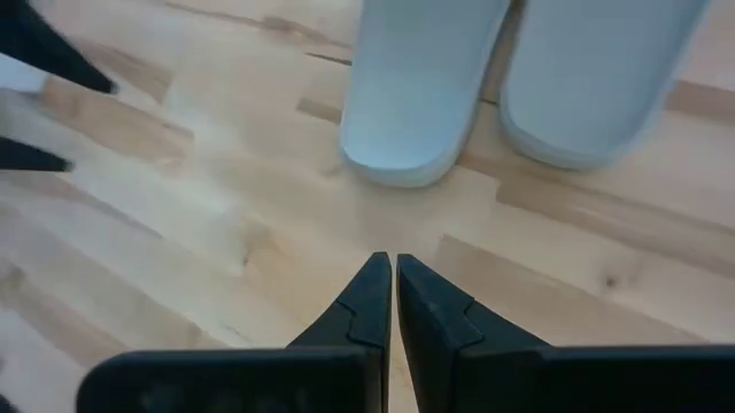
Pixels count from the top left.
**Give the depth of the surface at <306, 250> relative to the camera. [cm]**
about 24.8 cm

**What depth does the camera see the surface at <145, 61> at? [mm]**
about 338 mm

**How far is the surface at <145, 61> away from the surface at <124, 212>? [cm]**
about 14.0 cm

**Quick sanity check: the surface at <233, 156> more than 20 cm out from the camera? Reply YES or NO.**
YES

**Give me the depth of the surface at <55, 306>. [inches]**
about 12.9 in

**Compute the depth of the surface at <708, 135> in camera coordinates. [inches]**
about 7.9 in

